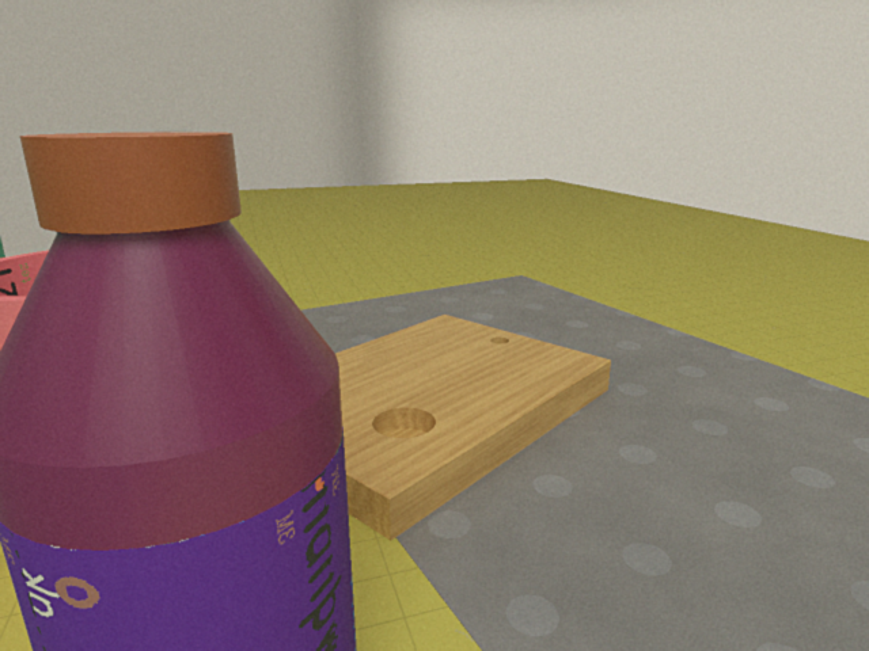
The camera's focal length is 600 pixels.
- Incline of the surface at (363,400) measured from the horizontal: 0°
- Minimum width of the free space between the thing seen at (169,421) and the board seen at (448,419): 4.9 cm
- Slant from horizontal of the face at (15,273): 90°
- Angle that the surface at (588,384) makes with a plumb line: 1°
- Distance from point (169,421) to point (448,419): 17.7 cm
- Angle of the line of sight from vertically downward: 71°
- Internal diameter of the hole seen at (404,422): 2.7 cm
